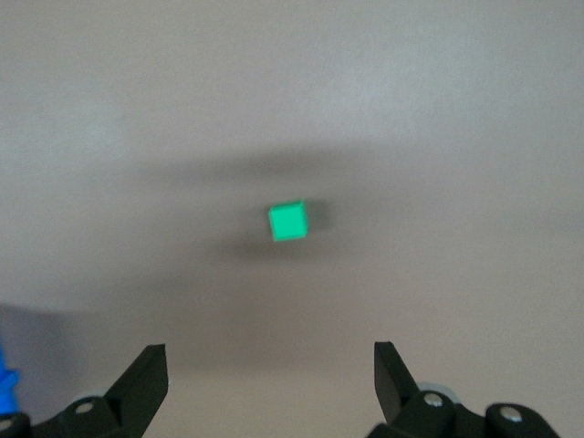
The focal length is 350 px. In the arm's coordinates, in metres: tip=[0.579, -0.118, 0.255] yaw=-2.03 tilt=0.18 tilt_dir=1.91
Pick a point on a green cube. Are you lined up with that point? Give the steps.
Green cube: at (288, 221)
Going straight down, the gripper lands at: (310, 218)
Gap right in the image ≈ -0.022 m
Gap up in the image ≈ 0.002 m
Image right, in the arm's axes = (cos(yaw), sin(yaw)) = (cos(-2.03), sin(-2.03)) = (-0.443, -0.896)
Image up, in the arm's axes = (-sin(yaw), cos(yaw)) = (0.896, -0.443)
Move = gap right · image right + gap up · image up = -0.022 · (-0.443, -0.896) + 0.002 · (0.896, -0.443) = (0.012, 0.019) m
Target = tip + move = (0.579, -0.118) + (0.012, 0.019) = (0.591, -0.099) m
Length of the move = √(0.012² + 0.019²) = 0.022 m
Lined up (within 0.02 m)? 0.022 ≥ 0.02, so no
